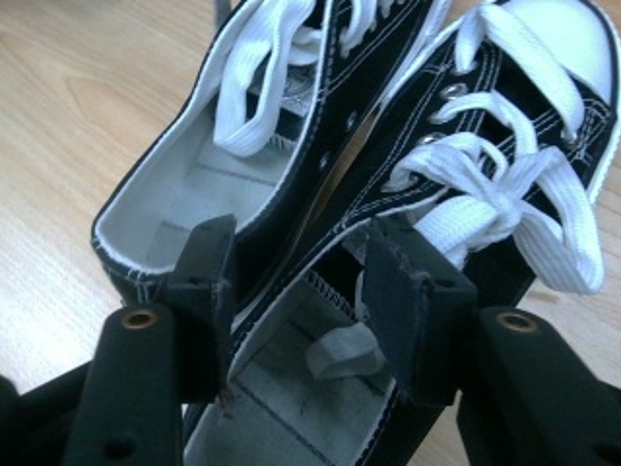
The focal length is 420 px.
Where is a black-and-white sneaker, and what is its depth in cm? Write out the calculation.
Pixel: (307, 57)
Opposite edges: (195, 88), (327, 176)
Size in pixels = √((327 - 195)² + (176 - 88)²) = 159 px
Real size ≈ 5.9 cm
Depth = focal length × real size / size in pixels = 420 × 5.9 / 159 = 15.6 cm
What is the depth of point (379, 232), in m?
0.091
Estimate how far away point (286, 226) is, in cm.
14.3
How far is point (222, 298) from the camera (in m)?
0.077
